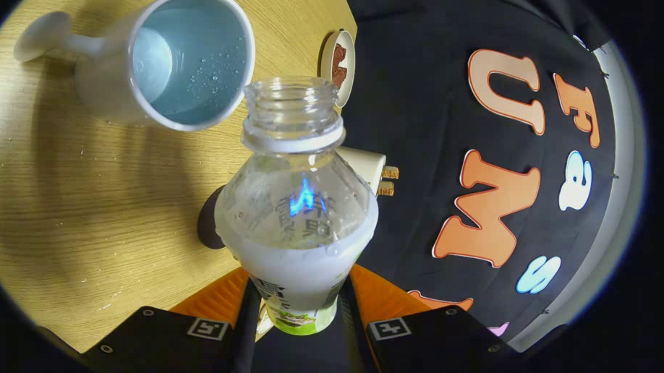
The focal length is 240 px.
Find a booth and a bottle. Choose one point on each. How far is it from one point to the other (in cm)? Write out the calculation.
Booth: at (411, 77), depth ≈ 63.6 cm
Bottle: at (296, 214), depth ≈ 7.5 cm
Difference in the image plane ≈ 47.6 cm
Depth difference = 63.6 - 7.5 = 56.1 cm
Total distance = √(difference in the image plane² + depth difference²) = √(47.6² + 56.1²) = 73.6 cm
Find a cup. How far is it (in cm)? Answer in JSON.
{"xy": [173, 59], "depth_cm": 14.3}
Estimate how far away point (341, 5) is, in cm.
45.9
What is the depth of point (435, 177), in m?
0.59
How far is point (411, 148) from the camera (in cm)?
62.5
